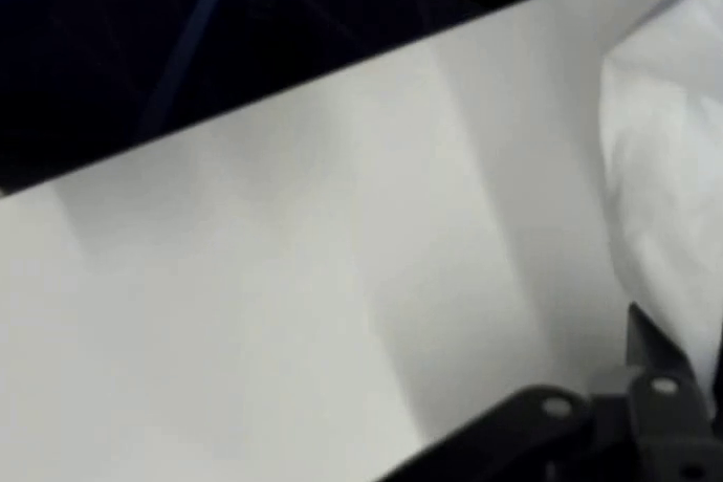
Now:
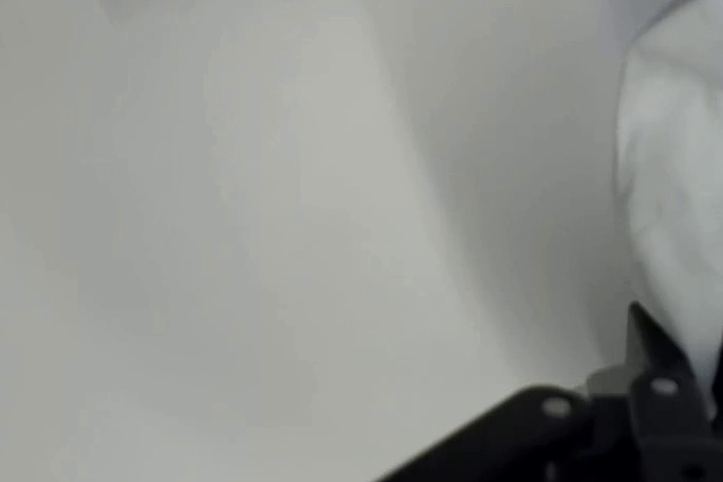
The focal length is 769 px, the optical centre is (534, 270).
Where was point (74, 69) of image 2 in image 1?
[49, 307]
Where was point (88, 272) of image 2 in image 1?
out of view
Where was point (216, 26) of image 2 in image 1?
[193, 268]
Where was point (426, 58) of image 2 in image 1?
[410, 306]
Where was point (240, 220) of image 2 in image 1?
[211, 466]
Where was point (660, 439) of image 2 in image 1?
on the gripper
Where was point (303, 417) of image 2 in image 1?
out of view
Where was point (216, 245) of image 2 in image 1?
out of view
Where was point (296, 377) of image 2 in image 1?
out of view
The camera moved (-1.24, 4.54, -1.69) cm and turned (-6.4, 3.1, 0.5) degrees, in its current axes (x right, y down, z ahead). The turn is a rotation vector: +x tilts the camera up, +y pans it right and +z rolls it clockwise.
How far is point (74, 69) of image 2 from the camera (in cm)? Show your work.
Match in image 1: (49, 307)
Lens distortion: small
Without the rotation = (49, 307) rotated by (6.4, -3.1, -0.5) degrees = (-12, 225)
Shift in y = 225 - 69 = 156 px
Pixels from centre = 225 - 270 = -45 px
Depth = (focal length * move down - pixels from centre * move ahead) / shift = (769 * 4.54 - (-45) * (-1.69)) / 156 = (3491.26 - 76.05) / 156 = 3415.21 / 156 = 21.9 cm
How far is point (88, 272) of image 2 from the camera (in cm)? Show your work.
Match in image 1: out of view, so can't triangulate
Depth ~ 23.3 cm
